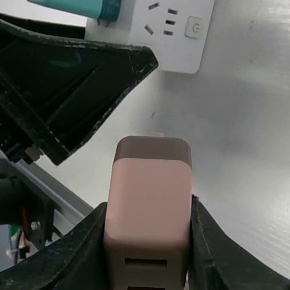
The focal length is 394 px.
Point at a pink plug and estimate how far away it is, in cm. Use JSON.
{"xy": [148, 243], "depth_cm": 11.4}
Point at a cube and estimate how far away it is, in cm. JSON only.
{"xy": [161, 18], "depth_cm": 23.3}
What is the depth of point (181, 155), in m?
0.13
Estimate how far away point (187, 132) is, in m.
0.28
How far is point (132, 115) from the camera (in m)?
0.33
